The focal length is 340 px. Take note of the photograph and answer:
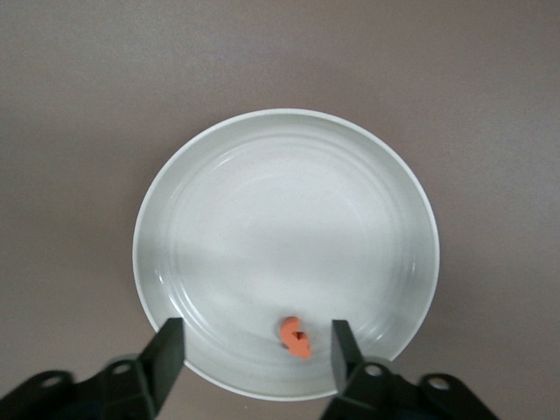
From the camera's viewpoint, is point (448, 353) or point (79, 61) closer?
point (79, 61)

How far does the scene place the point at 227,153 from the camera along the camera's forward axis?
0.722 feet

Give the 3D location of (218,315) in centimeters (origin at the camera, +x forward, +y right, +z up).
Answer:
(24.9, -4.7, -7.7)

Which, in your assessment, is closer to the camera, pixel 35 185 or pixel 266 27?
pixel 266 27

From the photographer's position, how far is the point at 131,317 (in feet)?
0.845

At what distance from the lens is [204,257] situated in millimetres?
240

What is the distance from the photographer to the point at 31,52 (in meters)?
0.225

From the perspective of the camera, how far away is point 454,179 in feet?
0.760

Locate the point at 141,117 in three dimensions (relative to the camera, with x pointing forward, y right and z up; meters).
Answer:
(0.231, -0.096, 0.064)

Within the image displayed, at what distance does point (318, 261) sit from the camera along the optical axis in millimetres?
239

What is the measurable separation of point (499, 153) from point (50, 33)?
0.311m

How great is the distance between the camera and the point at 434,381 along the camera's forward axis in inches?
4.07

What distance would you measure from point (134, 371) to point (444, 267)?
0.695 ft

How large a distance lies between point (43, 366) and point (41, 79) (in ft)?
0.719

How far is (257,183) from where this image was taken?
230mm

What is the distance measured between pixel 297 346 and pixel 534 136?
0.218 m

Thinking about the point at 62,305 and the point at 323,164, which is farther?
the point at 62,305
